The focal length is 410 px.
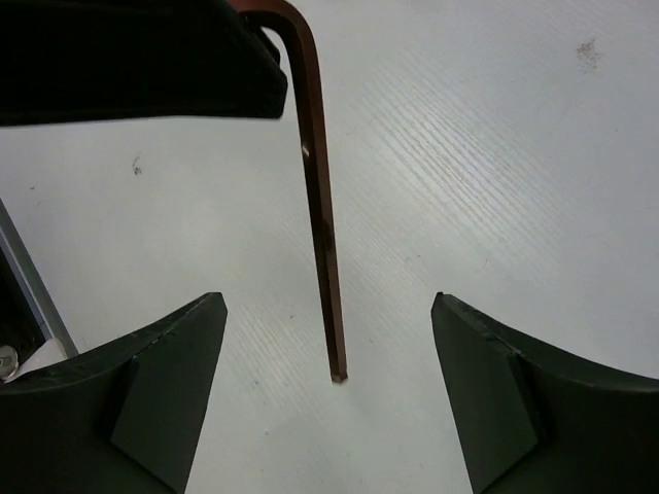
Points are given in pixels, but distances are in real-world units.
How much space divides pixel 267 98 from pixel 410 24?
24.6cm

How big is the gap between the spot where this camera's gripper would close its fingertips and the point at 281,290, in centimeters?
15.1

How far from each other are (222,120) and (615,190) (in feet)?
0.936

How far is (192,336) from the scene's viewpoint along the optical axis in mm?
117

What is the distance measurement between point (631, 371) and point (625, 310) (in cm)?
3.4

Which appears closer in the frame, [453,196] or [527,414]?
[527,414]

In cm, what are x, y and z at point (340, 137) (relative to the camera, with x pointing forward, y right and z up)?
(30.2, 1.1, 8.0)

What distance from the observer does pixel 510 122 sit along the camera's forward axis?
0.874ft

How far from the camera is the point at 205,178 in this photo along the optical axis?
332 millimetres

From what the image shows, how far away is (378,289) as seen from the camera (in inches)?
10.83

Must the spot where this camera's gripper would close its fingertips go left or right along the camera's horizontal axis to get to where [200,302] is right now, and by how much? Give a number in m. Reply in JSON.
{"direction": "left", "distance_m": 0.040}

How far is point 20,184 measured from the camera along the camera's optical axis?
398 millimetres

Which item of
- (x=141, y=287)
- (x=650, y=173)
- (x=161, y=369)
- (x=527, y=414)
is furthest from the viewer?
(x=141, y=287)

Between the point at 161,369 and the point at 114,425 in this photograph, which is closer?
the point at 114,425

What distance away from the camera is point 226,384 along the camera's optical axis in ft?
0.975

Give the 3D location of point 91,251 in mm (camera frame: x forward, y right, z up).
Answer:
(356, -208, -6)

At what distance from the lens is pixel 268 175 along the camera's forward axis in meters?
0.315

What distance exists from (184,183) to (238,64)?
10.34 inches

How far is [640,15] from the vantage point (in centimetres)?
25.3

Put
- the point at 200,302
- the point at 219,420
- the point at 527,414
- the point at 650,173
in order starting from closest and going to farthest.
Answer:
the point at 527,414
the point at 200,302
the point at 650,173
the point at 219,420

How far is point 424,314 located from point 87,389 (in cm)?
22.2

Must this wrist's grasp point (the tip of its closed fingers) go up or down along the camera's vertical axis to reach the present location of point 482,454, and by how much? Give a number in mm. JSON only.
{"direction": "down", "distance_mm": 31}

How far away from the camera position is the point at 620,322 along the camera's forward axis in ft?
0.754

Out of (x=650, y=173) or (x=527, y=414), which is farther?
(x=650, y=173)

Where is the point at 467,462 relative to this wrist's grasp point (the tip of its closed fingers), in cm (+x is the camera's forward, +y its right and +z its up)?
(-3.6, 4.0, -4.0)

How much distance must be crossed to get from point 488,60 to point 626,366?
211 millimetres

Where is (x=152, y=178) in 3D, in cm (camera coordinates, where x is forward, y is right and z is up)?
(34.9, -14.9, 5.8)
